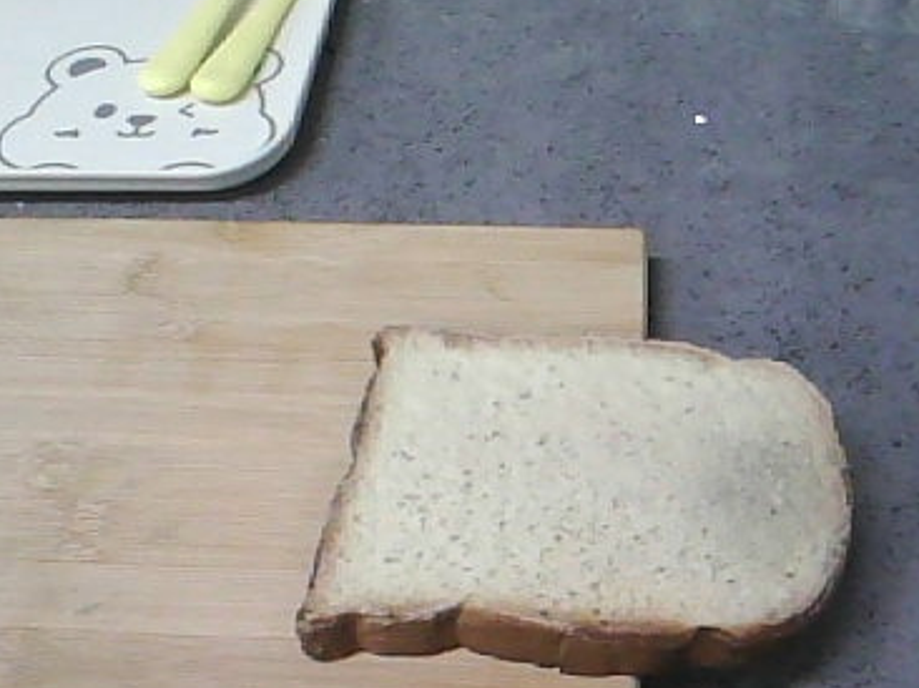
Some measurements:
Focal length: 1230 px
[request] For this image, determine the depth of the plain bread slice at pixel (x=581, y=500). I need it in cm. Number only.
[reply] 33.4
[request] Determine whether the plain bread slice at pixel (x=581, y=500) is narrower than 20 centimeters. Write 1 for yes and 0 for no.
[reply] 1
